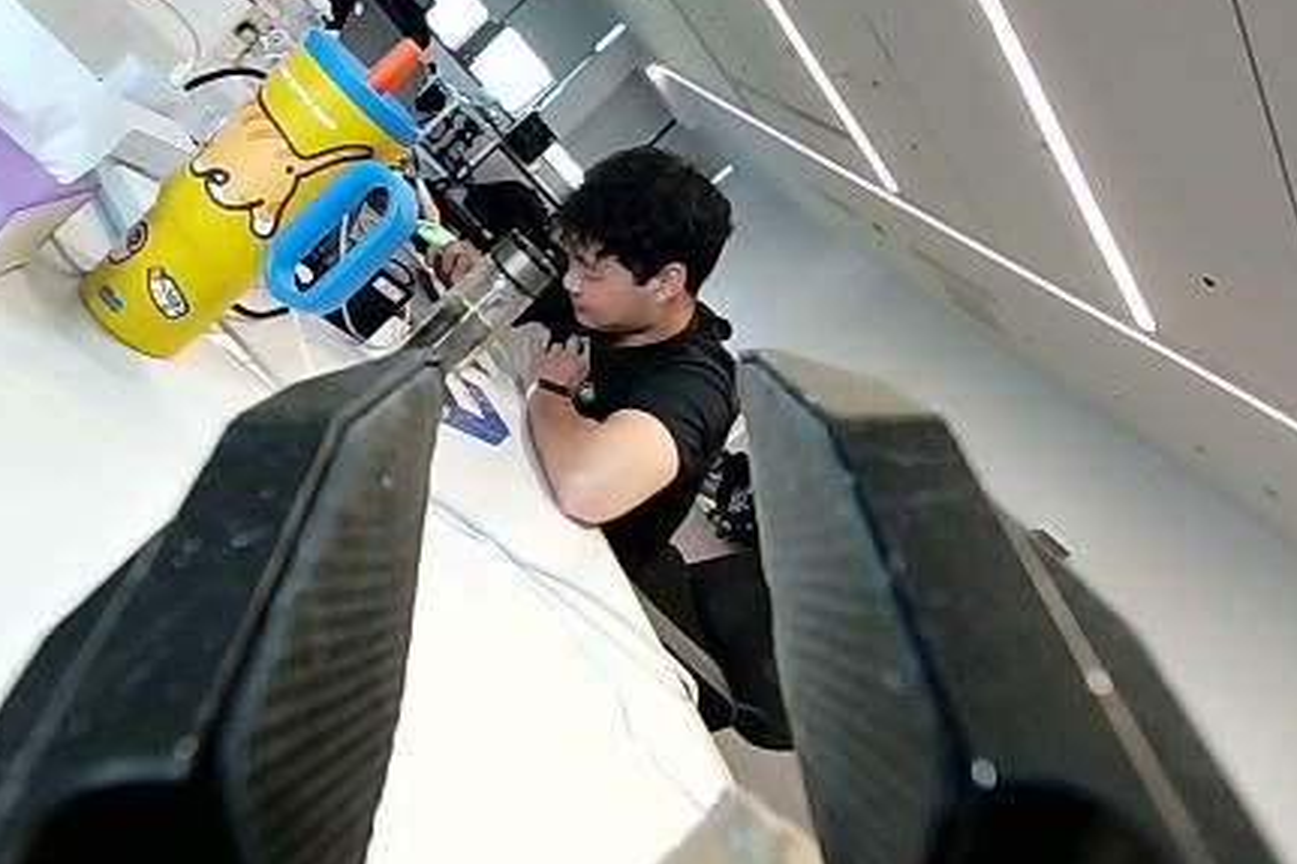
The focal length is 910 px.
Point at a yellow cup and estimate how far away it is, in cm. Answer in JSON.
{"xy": [296, 161], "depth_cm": 49.7}
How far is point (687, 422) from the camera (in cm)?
105.3
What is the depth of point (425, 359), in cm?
9.3
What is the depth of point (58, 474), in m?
0.391
